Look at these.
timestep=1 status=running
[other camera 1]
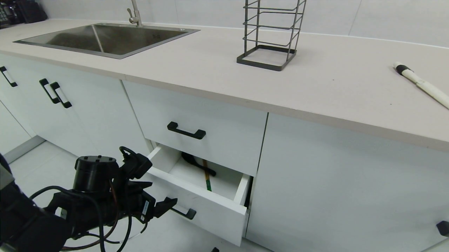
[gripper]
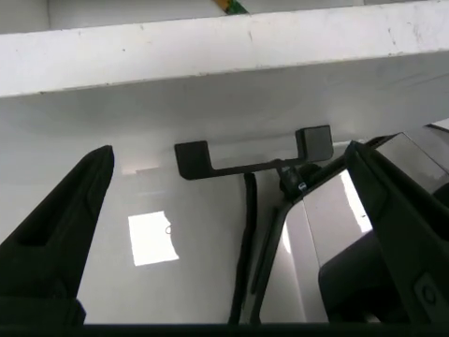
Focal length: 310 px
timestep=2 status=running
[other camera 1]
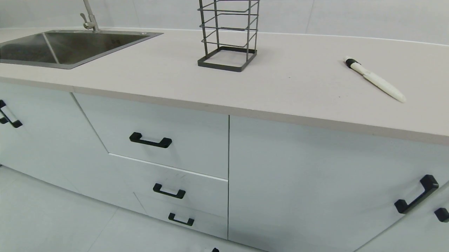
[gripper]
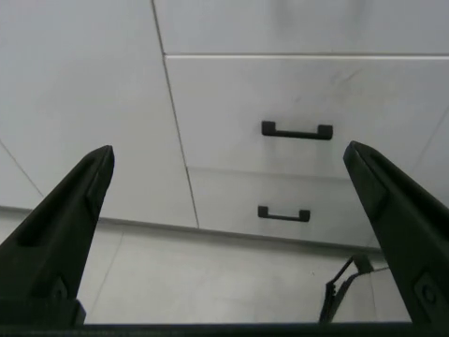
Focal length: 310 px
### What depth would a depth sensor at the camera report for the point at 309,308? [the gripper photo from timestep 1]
39.4 cm

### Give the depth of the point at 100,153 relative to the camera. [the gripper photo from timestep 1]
12.1 cm

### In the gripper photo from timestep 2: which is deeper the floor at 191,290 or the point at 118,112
the floor at 191,290

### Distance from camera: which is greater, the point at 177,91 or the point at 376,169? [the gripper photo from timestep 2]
the point at 177,91

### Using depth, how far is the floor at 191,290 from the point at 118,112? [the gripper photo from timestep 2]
45.1 cm

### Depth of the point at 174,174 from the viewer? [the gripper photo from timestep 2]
59.3 cm

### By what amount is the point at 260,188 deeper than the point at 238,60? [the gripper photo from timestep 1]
51.2 cm

